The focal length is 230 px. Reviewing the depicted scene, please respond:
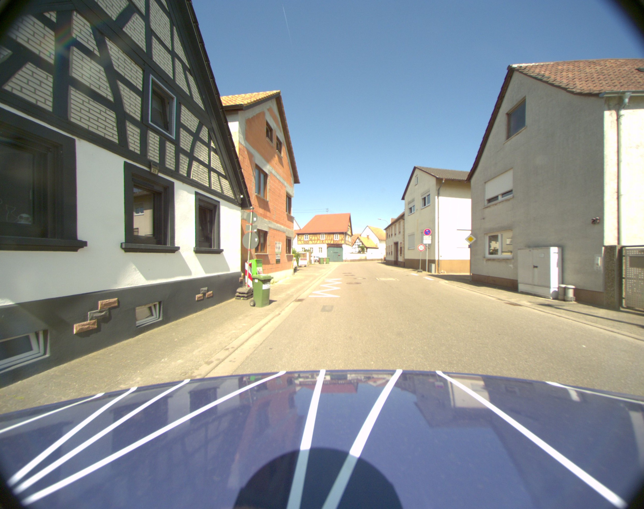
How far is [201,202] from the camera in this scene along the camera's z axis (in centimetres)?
597

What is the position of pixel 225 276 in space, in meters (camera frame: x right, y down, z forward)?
(-3.10, 0.62, 7.22)

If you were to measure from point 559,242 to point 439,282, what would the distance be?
6.46m

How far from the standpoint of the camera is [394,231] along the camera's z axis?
32.6m

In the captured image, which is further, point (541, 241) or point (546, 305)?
point (541, 241)

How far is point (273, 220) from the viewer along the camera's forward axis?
12.6 metres

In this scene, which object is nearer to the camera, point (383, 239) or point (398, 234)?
point (398, 234)

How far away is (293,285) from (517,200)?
35.2 feet

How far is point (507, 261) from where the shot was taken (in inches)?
405

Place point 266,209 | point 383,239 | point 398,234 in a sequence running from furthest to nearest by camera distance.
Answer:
point 383,239
point 398,234
point 266,209

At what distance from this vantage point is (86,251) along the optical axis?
3.40 m

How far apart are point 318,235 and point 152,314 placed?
45762mm

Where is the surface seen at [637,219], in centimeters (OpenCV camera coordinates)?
(856, -103, 616)

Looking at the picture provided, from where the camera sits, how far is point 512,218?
9812 millimetres

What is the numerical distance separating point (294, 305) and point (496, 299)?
750cm

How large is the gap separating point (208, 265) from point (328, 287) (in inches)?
243

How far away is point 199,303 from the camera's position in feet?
19.1

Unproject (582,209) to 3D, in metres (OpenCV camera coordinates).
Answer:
(7.86, -1.45, 6.87)

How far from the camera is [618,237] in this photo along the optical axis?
20.4 feet

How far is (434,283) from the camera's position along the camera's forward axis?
1296 centimetres

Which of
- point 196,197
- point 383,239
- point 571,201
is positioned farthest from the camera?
point 383,239

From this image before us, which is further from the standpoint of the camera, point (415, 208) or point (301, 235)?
point (301, 235)

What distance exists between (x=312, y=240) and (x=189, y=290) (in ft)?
149
